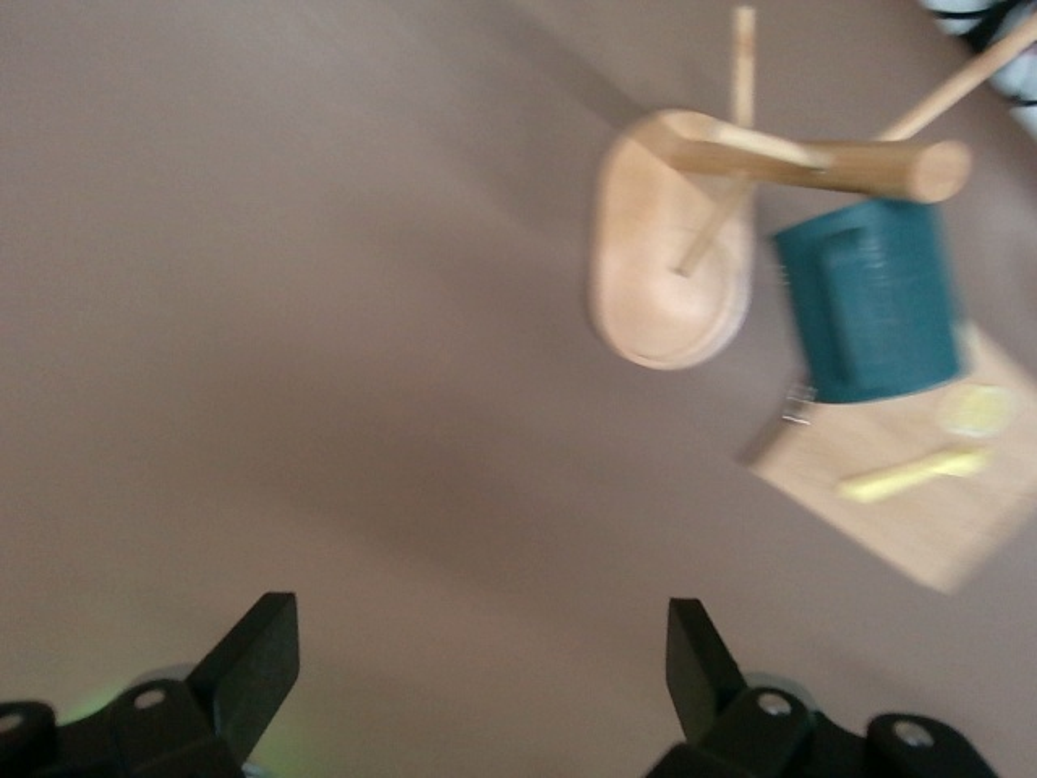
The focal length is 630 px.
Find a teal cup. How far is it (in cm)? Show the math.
Location: (877, 312)
Endpoints: (850, 206), (899, 394)
Span in the image = √((899 - 850)² + (394 - 206)²) = 194 px
Physical span ≈ 9.4 cm
Depth = focal length × physical span / span in the image = 630 × 9.4 / 194 = 30.5 cm
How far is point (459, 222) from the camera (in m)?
0.519
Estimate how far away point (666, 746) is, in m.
0.795
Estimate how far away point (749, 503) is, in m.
0.672
